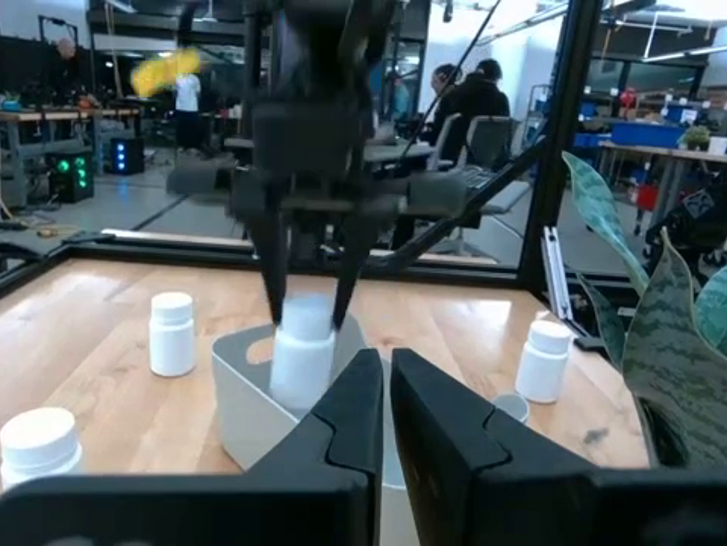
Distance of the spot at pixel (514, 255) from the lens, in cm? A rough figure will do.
~95 cm.
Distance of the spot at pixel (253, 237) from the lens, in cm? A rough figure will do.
~30 cm.
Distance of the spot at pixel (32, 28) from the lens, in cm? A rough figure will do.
~350 cm.
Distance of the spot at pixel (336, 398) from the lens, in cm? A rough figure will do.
~8 cm.
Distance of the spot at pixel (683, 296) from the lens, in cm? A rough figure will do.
~16 cm.
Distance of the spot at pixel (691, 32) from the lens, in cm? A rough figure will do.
~412 cm.
